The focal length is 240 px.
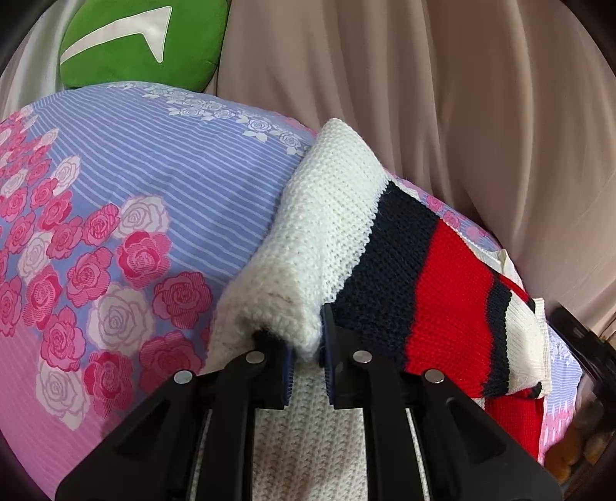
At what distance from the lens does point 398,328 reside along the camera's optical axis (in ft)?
0.43

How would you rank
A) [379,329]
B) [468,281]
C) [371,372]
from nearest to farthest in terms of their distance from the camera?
[371,372]
[379,329]
[468,281]

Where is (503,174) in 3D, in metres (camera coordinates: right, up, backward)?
(0.293, 0.118, -0.252)

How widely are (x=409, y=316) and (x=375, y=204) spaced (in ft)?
0.28

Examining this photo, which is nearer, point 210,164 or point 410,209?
point 210,164

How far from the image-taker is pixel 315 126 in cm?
33.2

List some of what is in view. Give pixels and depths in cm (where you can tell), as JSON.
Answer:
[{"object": "bedsheet", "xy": [162, 173], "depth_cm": 12.4}, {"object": "green cushion", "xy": [142, 42]}, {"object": "beige curtain", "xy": [442, 96], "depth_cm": 23.1}, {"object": "sweater", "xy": [434, 289], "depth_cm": 15.8}]

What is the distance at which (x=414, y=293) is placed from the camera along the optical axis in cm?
14.8

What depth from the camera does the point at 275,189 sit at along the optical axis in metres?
0.15

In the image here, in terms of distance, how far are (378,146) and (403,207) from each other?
7.58 inches

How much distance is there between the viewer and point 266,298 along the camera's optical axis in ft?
0.31

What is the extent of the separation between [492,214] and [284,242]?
394 millimetres

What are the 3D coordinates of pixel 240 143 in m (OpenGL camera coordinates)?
(-0.049, 0.083, -0.162)

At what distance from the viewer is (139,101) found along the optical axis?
0.525ft

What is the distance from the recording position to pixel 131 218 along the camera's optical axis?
0.10 m

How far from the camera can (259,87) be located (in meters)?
0.30

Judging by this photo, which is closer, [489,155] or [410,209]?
[410,209]

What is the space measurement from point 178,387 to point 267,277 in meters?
0.06
